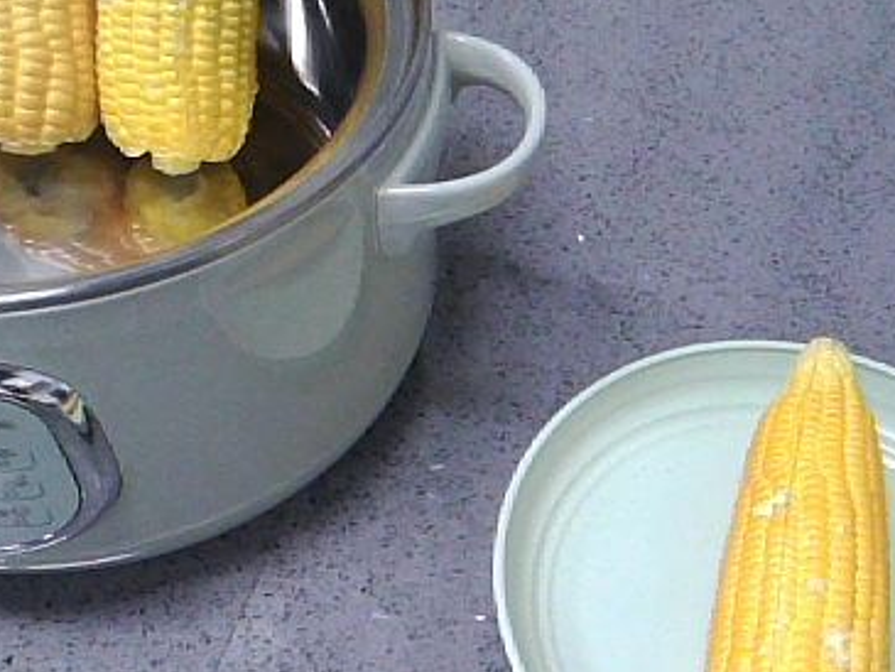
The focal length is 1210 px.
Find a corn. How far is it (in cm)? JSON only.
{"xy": [800, 626], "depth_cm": 34.4}
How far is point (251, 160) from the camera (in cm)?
43.1
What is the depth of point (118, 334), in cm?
29.5
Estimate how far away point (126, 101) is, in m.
0.387
